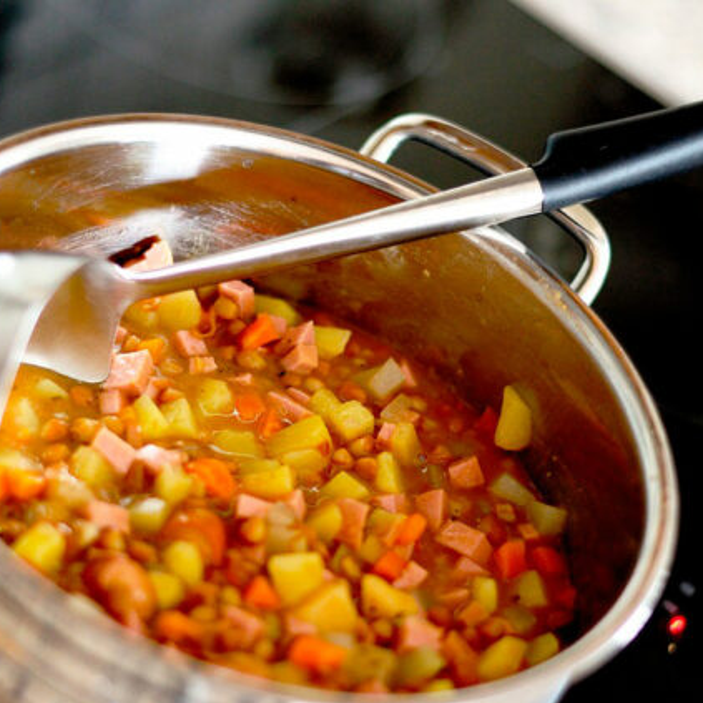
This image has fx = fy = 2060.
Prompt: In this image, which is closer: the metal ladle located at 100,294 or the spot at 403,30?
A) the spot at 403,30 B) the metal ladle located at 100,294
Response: B)

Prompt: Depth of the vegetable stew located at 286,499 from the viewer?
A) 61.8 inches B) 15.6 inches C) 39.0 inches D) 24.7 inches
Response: D)

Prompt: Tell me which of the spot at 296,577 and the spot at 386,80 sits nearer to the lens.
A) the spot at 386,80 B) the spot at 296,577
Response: B)

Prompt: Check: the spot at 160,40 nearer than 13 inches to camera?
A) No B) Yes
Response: A)

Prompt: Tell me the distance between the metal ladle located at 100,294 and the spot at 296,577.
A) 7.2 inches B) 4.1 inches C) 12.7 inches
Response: B)

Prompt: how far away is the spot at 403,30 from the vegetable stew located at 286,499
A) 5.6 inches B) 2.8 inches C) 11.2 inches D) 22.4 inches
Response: C)

